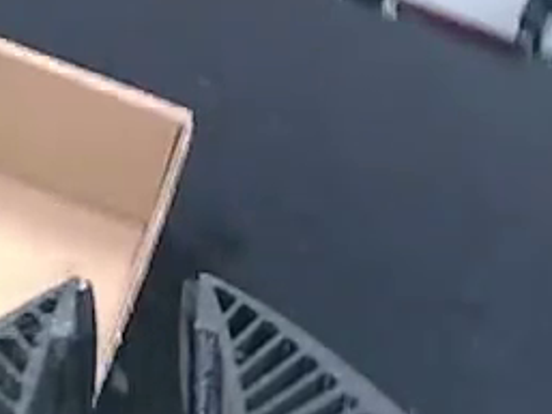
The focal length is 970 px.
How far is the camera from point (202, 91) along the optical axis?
37.6 cm

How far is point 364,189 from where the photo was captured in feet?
1.199

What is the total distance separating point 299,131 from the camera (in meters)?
0.376

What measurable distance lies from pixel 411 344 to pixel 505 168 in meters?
0.104

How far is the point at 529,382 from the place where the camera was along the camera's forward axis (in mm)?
329

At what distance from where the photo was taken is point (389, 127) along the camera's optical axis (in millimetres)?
393

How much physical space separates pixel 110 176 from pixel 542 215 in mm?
173

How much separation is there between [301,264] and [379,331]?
0.108 ft

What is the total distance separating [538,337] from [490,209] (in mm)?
56

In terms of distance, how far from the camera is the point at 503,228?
1.223ft

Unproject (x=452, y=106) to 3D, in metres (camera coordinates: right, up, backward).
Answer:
(0.073, 0.042, -0.413)

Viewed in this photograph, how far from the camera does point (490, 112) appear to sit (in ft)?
1.370

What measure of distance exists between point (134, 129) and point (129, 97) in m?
0.011

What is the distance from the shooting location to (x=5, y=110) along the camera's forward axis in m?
0.294

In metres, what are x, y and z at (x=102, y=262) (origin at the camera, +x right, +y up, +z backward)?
(-0.054, -0.018, -0.302)

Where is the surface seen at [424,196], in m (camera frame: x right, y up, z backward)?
(0.055, 0.004, -0.372)

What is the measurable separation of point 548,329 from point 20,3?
0.231m

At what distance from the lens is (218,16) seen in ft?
1.344
